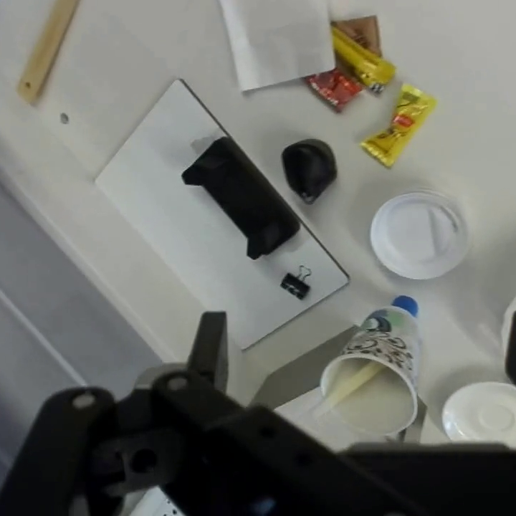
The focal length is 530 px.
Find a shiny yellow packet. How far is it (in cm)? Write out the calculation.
Location: (375, 70)
Opposite edges: (333, 45), (388, 82)
Apparent size = sqrt((388 - 333)^2 + (82 - 45)^2) = 66 px
Actual size ≈ 6.3 cm
Distance from the camera = focal length * actual size / apparent size = 530 * 6.3 / 66 = 50.6 cm
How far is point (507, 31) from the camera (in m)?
0.450
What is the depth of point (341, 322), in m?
0.644
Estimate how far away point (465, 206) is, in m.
0.527
